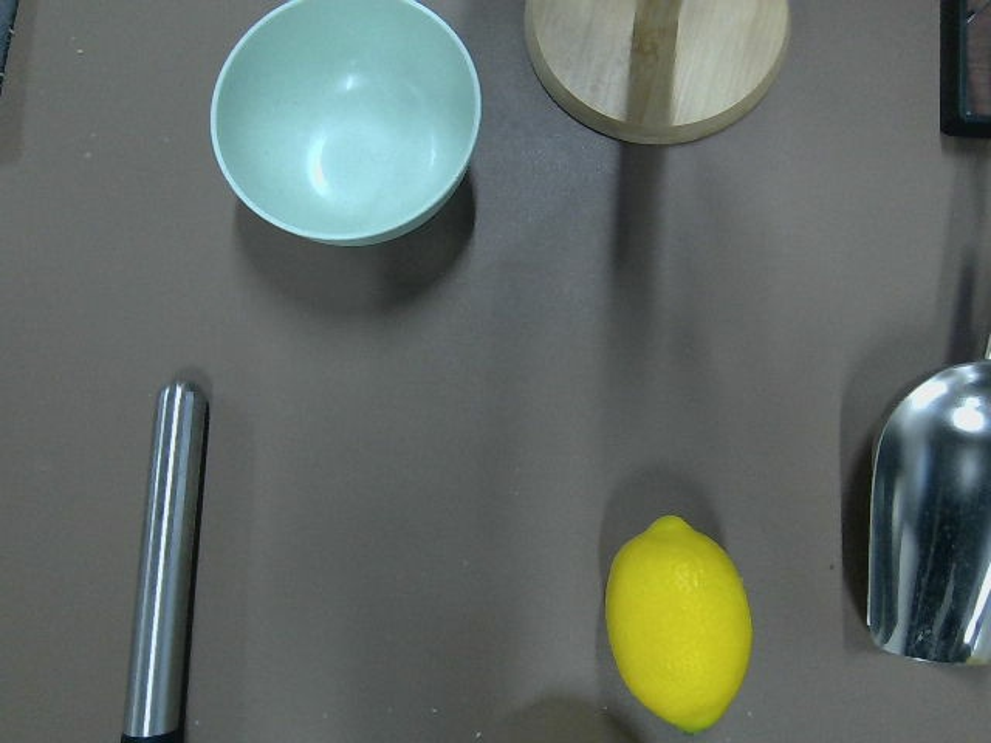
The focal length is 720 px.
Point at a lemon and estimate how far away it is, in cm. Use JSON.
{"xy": [678, 627], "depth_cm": 30.3}
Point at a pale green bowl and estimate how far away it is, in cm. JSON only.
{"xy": [346, 112], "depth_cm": 40.7}
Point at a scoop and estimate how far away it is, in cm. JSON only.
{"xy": [931, 488], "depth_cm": 35.3}
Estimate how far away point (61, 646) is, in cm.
37.1
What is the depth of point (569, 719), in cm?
35.7
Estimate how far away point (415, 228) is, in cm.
37.1
